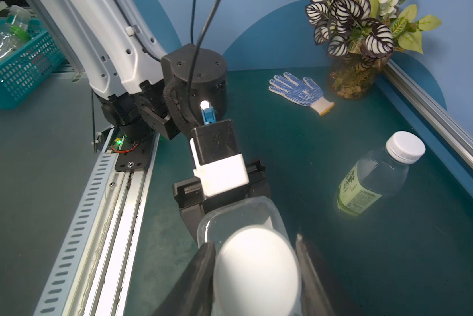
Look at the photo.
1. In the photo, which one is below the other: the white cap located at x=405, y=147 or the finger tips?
The finger tips.
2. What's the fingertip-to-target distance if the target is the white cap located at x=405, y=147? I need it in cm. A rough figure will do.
26 centimetres.
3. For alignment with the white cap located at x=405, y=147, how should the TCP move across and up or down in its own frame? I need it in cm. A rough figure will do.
Right 20 centimetres / down 3 centimetres.
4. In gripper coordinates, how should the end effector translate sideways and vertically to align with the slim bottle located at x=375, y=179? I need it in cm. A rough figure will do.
Right 18 centimetres / down 9 centimetres.
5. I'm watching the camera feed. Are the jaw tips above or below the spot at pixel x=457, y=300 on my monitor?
Above.
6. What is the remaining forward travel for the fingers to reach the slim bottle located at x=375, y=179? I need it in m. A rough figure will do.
0.18 metres.
